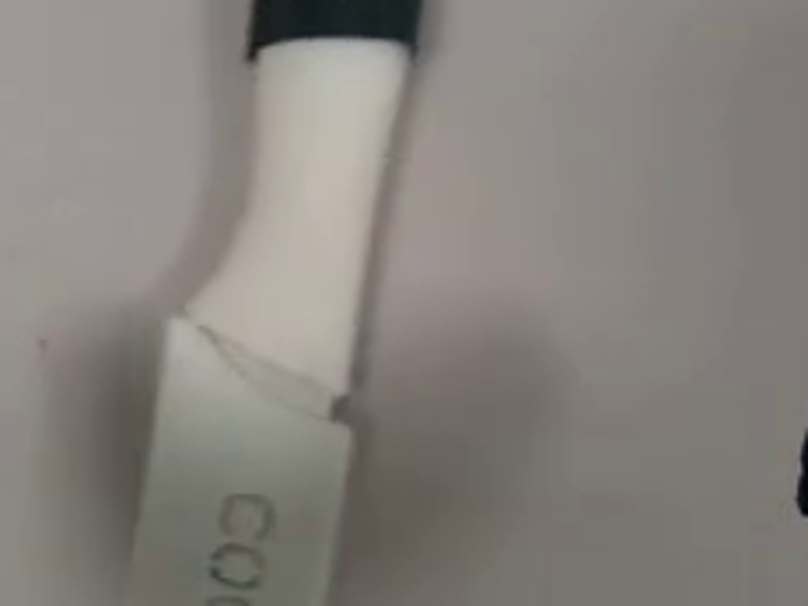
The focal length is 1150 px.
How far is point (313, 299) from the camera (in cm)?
15.3
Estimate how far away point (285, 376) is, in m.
0.154
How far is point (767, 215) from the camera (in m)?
0.164
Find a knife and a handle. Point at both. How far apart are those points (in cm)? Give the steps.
Knife: pixel (236, 541), depth: about 15.7 cm
Handle: pixel (306, 310), depth: about 15.3 cm
Difference in the image plane: about 3.2 cm
Depth difference = 15.7 - 15.3 = 0.4 cm
Total distance = sqrt(difference in the image plane^2 + depth difference^2) = sqrt(3.2^2 + 0.4^2) = 3.2 cm
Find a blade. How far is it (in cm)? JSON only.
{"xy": [250, 453], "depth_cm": 15.5}
